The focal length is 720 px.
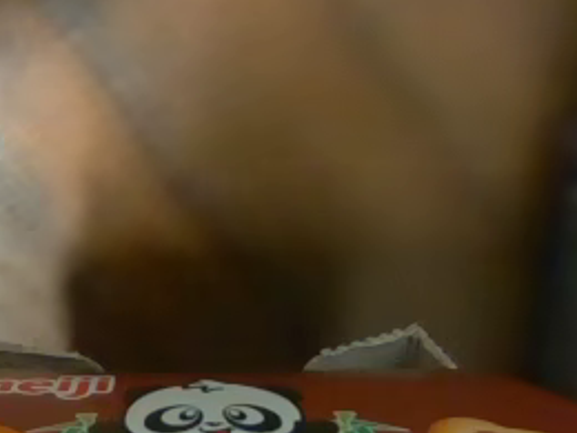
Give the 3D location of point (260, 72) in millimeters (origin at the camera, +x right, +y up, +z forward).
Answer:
(-4, 18, 91)

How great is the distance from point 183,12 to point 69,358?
0.048 meters

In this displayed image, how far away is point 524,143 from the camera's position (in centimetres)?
10.1

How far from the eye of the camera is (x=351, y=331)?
0.107 metres

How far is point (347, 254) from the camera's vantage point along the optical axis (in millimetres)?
102

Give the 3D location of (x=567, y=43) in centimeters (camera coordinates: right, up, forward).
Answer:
(3.4, 2.1, 9.8)

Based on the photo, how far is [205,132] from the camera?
92 mm

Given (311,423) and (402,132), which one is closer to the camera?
(311,423)

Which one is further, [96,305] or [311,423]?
[96,305]

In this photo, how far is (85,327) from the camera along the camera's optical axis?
9.8 cm

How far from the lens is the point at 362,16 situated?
91 millimetres

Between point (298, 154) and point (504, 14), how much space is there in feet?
0.098

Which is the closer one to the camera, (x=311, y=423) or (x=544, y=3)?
(x=311, y=423)

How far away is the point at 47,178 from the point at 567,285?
0.231ft

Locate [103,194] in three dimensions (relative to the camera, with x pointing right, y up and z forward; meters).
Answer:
(-0.024, 0.003, 0.092)

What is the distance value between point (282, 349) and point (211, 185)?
27 millimetres

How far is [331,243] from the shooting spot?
10.1 centimetres

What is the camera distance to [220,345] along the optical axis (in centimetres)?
10.3

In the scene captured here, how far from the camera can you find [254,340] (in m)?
0.104
